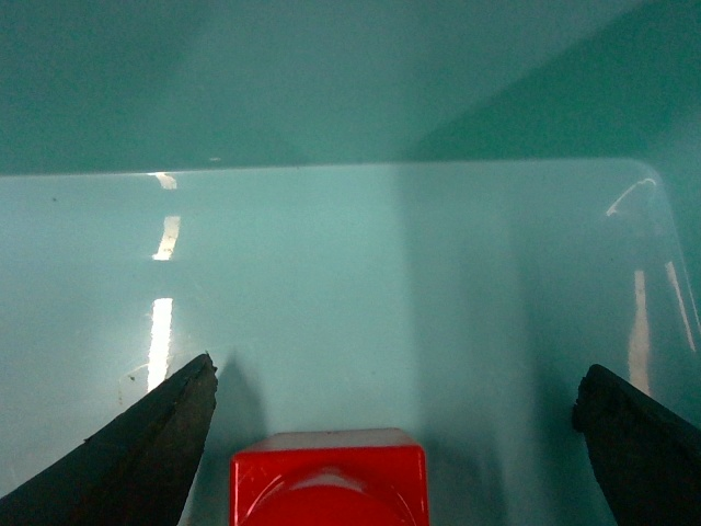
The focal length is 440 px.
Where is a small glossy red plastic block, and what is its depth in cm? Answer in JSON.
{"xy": [340, 477], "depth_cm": 6.9}
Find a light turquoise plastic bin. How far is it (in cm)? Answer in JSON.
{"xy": [408, 210], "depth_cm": 12.0}
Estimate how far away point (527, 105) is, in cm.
10.4
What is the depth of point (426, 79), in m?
0.096
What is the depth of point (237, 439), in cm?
10.4
